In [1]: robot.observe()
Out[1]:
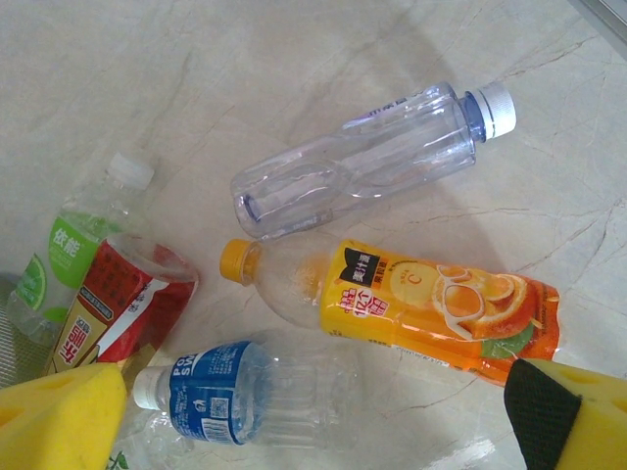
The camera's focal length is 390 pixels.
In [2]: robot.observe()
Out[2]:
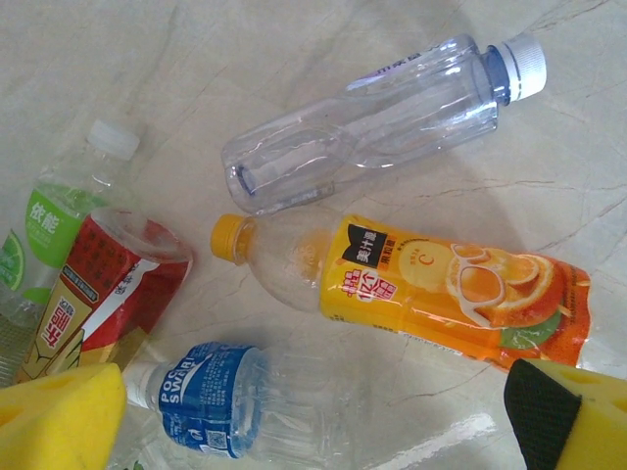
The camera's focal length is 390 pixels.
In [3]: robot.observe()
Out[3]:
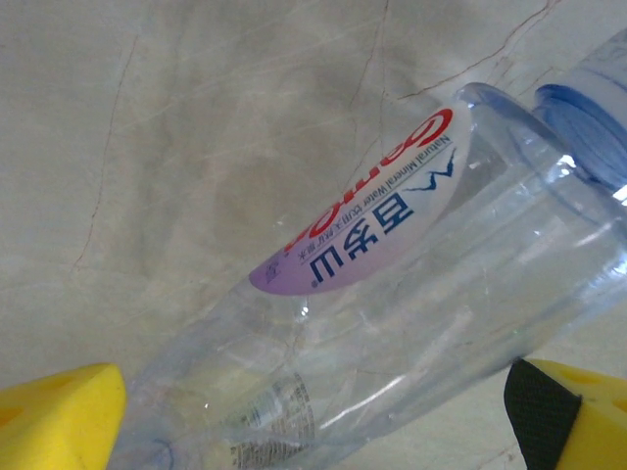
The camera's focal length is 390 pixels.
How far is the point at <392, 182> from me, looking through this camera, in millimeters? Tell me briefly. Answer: About 78 mm from the camera.
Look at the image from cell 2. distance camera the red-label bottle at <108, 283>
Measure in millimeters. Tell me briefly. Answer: Its depth is about 238 mm.
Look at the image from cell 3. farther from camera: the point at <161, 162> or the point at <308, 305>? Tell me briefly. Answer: Looks like the point at <161, 162>.
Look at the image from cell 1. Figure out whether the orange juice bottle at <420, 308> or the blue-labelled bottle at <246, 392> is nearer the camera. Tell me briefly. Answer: Closer: the orange juice bottle
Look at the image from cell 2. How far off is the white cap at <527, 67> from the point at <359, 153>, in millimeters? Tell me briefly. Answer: Approximately 94 mm.
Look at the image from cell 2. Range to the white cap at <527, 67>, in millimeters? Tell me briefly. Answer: The camera is 194 mm from the white cap at <527, 67>.
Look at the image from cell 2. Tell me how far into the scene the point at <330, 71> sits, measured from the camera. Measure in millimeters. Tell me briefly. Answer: It's roughly 267 mm from the lens.
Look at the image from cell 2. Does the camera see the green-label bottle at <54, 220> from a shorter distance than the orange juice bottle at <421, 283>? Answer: no
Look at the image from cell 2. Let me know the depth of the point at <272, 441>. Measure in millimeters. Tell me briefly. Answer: 274 mm from the camera.
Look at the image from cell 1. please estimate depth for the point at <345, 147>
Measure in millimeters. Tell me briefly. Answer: Approximately 245 mm.
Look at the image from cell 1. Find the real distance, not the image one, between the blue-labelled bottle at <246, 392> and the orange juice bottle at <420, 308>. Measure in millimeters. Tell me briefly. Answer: About 124 mm apart.
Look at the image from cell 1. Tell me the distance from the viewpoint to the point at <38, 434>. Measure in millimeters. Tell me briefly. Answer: Its depth is about 65 mm.
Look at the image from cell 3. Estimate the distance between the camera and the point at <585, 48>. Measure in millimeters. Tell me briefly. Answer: 101 mm from the camera.
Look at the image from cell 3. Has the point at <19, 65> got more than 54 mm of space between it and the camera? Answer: yes
